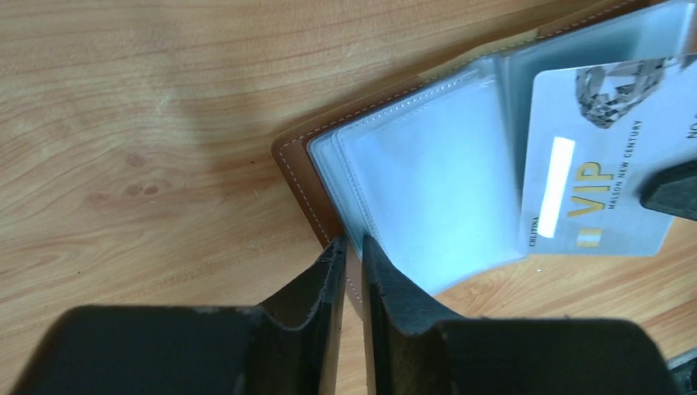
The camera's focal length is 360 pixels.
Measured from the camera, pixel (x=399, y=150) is 13 centimeters away.
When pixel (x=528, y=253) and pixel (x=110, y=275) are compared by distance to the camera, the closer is pixel (x=110, y=275).
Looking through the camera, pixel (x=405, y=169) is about 13 centimeters away.
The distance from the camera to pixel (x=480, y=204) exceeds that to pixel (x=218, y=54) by 3 centimeters.
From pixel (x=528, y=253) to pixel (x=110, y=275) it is 17 centimeters.
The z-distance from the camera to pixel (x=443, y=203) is 14 centimeters.
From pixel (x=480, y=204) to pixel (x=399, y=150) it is 4 centimeters.
